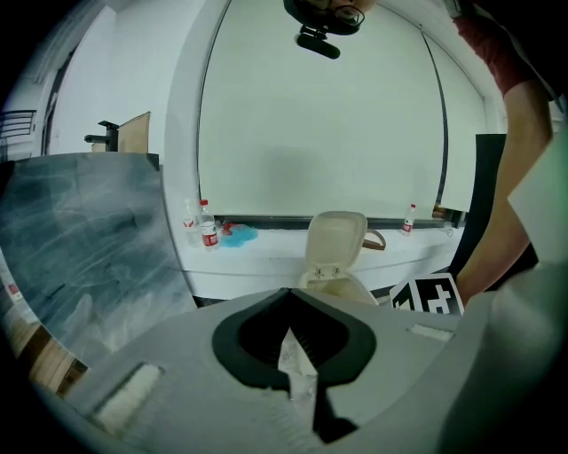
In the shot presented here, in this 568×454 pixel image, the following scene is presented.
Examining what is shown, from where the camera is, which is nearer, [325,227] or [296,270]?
[325,227]

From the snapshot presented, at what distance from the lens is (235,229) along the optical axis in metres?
0.712

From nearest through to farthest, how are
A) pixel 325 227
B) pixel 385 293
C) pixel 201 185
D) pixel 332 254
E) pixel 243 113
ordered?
1. pixel 325 227
2. pixel 332 254
3. pixel 243 113
4. pixel 201 185
5. pixel 385 293

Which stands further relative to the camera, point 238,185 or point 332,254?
point 238,185

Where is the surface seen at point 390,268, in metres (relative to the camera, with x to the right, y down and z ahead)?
(0.589, 0.251, 0.622)

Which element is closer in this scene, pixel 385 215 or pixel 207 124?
pixel 207 124

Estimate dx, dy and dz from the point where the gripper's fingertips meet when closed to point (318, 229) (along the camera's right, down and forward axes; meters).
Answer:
(0.085, -0.038, 0.273)

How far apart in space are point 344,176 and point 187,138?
2.553 feet

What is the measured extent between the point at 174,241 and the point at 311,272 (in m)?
0.580

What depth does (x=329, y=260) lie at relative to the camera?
0.441 m

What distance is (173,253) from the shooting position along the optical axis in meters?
0.457

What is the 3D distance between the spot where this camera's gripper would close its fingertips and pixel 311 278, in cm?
36.4

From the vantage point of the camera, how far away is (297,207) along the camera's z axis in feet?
2.238

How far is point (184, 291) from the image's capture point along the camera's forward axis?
500 millimetres

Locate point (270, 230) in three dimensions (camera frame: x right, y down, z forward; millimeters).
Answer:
(-95, 42, 789)

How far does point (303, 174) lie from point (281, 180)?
0.112 meters

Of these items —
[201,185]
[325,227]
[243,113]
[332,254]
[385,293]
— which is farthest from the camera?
[385,293]

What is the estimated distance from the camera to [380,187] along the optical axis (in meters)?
0.665

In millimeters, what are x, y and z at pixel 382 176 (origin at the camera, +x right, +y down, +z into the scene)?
(544, -268, 644)

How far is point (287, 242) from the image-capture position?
0.669 metres

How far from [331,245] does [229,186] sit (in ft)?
1.768

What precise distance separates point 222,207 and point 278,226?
341mm

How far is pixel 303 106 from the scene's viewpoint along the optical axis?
1.663 ft

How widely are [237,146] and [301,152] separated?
11.96 inches

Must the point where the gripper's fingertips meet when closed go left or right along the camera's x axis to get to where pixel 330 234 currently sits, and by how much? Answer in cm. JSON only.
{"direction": "right", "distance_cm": 12.8}

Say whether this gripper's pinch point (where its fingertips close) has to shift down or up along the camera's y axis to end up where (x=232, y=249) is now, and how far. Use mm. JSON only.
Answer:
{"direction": "down", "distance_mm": 66}

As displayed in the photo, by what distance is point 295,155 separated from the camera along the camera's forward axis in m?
0.592
